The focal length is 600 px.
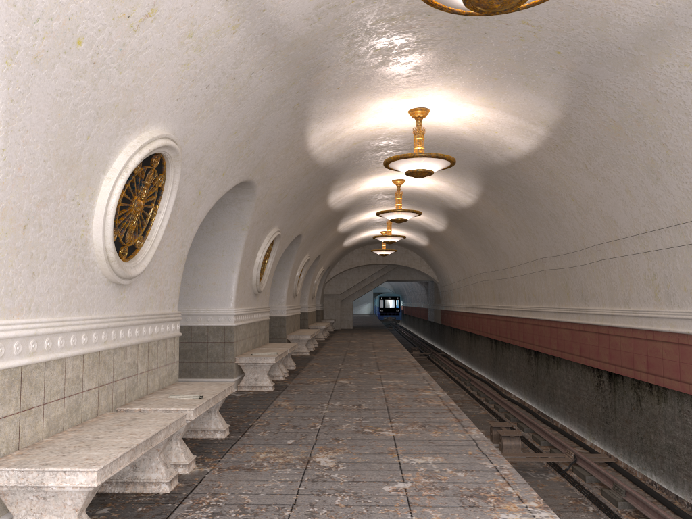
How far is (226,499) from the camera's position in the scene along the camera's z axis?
4.03m

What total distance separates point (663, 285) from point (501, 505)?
14.9 feet

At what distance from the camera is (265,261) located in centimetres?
1065

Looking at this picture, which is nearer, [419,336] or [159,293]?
[159,293]

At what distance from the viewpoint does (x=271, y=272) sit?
39.2 ft

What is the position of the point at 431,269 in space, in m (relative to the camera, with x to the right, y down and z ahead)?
(3.91, 0.48, 27.42)

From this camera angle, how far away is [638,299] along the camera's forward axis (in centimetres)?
794

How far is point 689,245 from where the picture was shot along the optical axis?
6.52 meters

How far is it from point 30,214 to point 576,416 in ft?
32.1

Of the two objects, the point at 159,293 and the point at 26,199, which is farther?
the point at 159,293

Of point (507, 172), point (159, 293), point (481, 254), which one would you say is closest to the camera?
point (159, 293)

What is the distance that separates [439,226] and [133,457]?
50.2 feet

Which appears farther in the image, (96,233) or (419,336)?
(419,336)

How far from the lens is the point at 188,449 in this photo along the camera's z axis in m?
4.80

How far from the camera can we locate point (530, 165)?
9222 millimetres

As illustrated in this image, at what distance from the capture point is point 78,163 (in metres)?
3.70

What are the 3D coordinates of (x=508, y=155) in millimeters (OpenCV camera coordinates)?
(2551, -1628, 9408)

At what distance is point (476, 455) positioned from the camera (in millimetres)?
5208

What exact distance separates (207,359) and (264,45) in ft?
17.4

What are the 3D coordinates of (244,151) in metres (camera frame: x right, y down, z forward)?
(-1.12, -1.19, 6.59)

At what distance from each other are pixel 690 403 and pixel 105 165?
6.67 meters

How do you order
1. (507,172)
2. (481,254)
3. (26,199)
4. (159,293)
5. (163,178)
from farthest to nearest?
(481,254) > (507,172) > (159,293) > (163,178) > (26,199)

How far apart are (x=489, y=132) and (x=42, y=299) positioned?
272 inches
